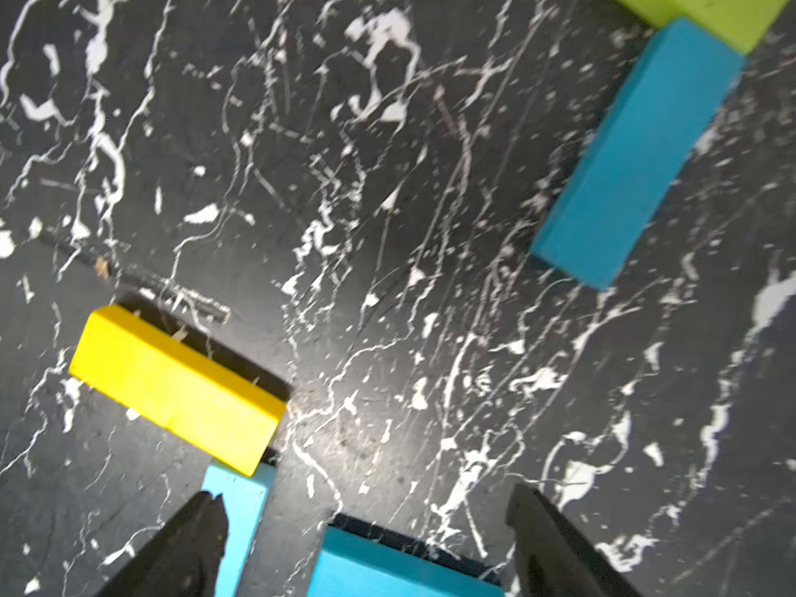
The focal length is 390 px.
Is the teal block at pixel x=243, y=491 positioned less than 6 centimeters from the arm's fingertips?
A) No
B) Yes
A
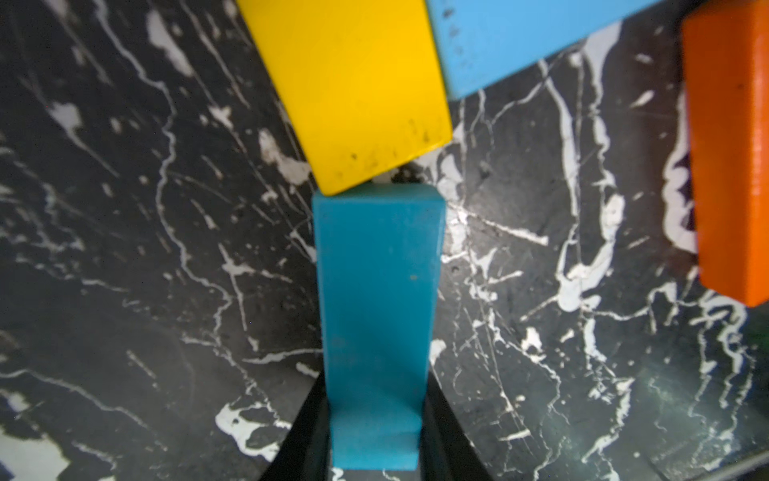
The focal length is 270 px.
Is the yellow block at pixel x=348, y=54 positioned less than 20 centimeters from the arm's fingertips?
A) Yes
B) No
A
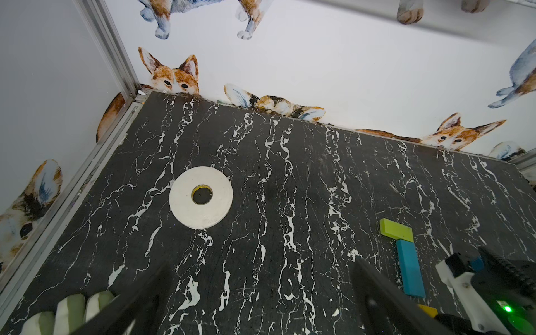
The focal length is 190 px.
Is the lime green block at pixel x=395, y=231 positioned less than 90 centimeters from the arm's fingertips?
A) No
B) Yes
B
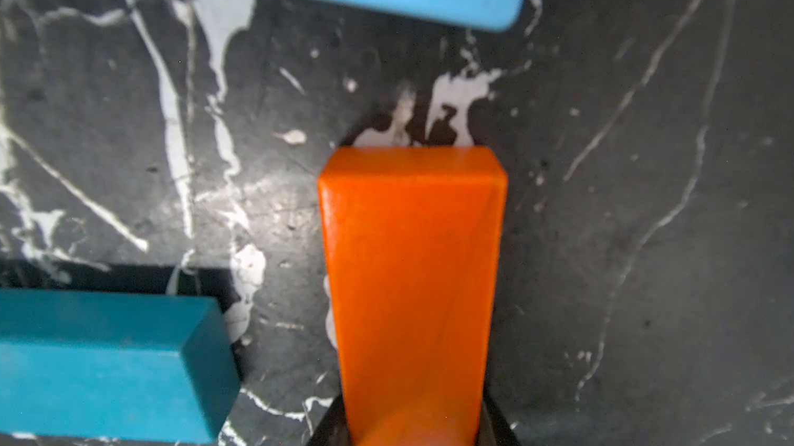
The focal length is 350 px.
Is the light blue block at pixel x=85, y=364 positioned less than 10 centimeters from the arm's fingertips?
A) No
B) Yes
B
